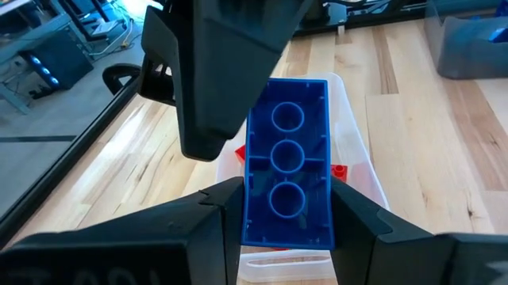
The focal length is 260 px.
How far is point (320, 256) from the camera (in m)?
0.231
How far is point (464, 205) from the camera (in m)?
0.231
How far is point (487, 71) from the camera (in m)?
0.321
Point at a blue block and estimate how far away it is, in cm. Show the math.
Pixel: (288, 222)
Edge pixels: (287, 247), (292, 79)
Span in pixels = √((292 − 287)² + (247 − 79)²) = 168 px
Physical span ≈ 6.5 cm
Depth = focal length × physical span ÷ span in pixels = 260 × 6.5 ÷ 168 = 10.1 cm
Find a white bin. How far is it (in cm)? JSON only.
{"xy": [272, 266], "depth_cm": 22.3}
